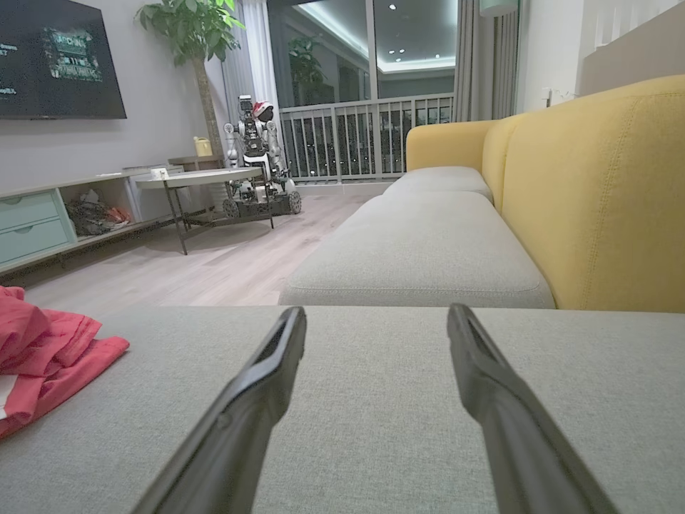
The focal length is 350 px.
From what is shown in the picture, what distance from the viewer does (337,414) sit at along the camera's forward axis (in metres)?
0.31

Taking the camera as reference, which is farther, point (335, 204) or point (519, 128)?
point (335, 204)

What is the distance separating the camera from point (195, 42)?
3076 millimetres

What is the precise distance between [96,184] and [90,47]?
90.6 cm

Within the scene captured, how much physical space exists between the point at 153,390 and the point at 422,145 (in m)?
2.71

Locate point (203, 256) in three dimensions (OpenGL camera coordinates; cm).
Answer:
(-84.2, 0.1, -222.5)

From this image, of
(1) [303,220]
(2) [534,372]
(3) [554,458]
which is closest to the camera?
(3) [554,458]

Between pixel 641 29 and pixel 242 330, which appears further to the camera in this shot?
pixel 641 29

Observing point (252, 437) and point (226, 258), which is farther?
point (226, 258)

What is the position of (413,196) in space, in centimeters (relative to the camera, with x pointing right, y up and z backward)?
(29.3, 24.5, -143.0)

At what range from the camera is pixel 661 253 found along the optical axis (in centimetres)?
49.6

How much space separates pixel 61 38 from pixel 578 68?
292.8 centimetres

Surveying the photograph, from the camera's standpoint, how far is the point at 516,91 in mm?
3033

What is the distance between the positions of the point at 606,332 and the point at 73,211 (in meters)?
2.90

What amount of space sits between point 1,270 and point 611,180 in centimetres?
247.2

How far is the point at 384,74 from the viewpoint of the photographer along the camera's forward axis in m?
3.71

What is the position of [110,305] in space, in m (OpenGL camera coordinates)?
(-1.047, -0.219, -1.670)

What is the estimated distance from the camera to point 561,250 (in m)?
0.65

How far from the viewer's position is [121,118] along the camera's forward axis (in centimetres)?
265.6

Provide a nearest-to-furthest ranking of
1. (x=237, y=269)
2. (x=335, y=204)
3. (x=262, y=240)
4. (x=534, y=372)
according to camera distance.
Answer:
1. (x=534, y=372)
2. (x=237, y=269)
3. (x=262, y=240)
4. (x=335, y=204)

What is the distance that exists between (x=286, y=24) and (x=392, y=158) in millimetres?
1854

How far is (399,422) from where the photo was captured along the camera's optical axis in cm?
29.2

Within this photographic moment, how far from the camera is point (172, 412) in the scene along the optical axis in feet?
1.12
